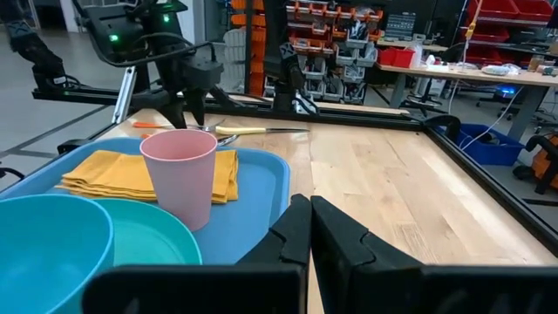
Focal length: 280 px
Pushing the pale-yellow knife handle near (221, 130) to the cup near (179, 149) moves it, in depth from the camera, closer
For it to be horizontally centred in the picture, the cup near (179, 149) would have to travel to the right.
